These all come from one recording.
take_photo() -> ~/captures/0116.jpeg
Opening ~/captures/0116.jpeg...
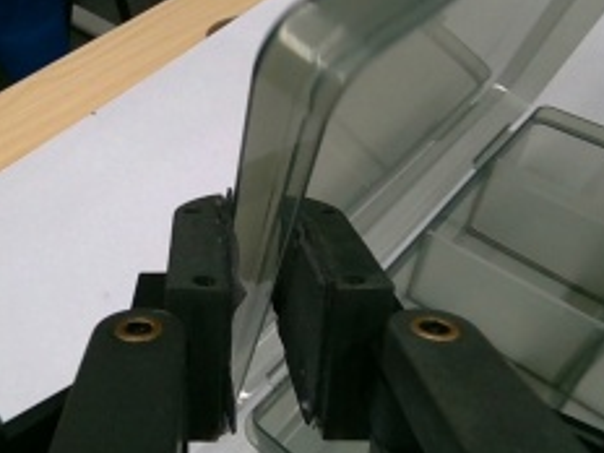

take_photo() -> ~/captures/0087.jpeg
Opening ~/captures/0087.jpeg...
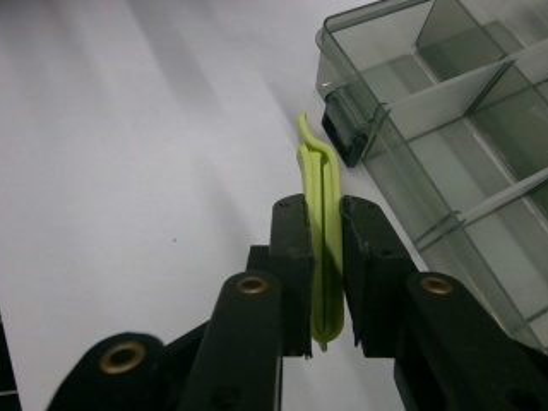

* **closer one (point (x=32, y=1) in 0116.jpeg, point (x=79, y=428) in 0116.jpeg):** Point (x=79, y=428) in 0116.jpeg
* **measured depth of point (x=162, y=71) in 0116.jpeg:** 0.35 metres
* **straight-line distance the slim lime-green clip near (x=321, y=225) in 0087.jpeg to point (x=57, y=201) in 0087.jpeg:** 0.13 metres
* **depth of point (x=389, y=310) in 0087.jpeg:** 0.08 metres
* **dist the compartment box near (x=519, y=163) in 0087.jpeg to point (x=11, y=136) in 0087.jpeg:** 0.24 metres
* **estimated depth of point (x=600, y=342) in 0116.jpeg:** 0.19 metres
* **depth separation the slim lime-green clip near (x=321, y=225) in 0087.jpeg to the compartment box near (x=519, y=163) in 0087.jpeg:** 0.07 metres
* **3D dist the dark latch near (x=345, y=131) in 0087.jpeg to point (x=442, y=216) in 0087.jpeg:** 0.05 metres
